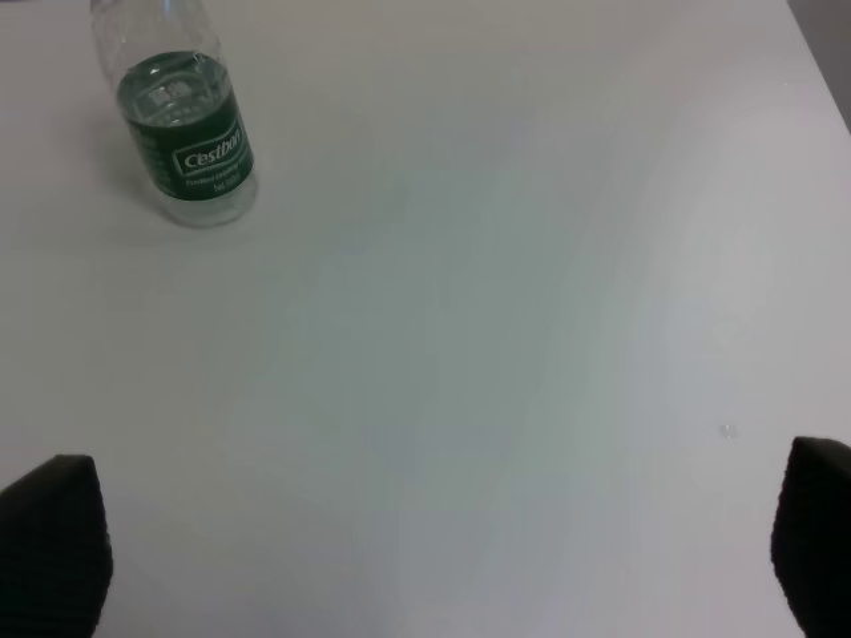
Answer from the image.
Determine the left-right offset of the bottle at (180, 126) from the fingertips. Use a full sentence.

The sideways correction needed to align the end effector with the bottle at (180, 126) is 0.125 m left.

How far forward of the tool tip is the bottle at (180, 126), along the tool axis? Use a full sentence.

Along the tool axis, the bottle at (180, 126) sits beyond the tool tip by 0.314 m.

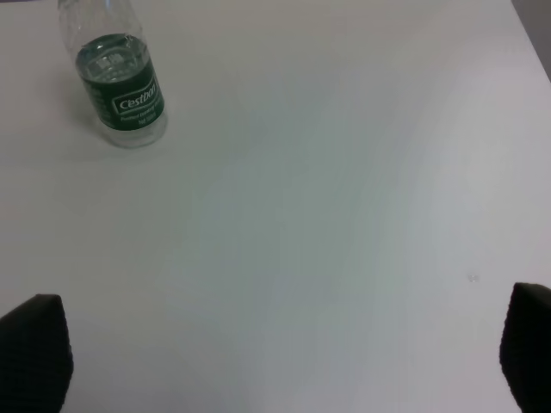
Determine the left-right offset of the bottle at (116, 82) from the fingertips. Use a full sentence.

The sideways correction needed to align the end effector with the bottle at (116, 82) is 0.125 m left.

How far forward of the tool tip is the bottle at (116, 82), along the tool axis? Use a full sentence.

Along the tool axis, the bottle at (116, 82) sits beyond the tool tip by 0.314 m.

